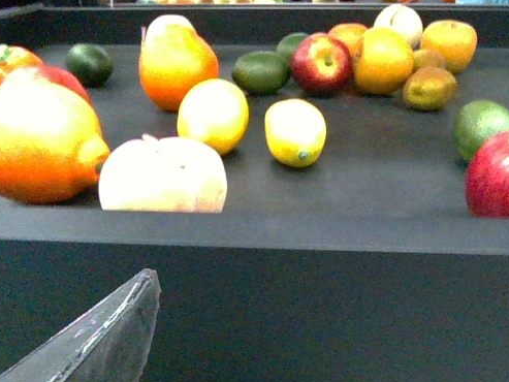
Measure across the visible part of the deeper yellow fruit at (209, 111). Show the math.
Real size ≈ 6.4 cm
Endpoints: (183, 99), (246, 128)
Size in pixels = √((246 − 183)² + (128 − 99)²) = 69 px
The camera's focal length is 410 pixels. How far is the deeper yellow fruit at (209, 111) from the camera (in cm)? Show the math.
Depth = focal length × real size / size in pixels = 410 × 6.4 / 69 = 38.0 cm
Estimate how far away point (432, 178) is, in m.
0.36
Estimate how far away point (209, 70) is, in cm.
48.2
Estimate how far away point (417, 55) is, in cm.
57.3
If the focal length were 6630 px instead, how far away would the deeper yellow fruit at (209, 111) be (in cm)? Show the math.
Depth = focal length × real size / size in pixels = 6630 × 6.4 / 69 = 615.0 cm
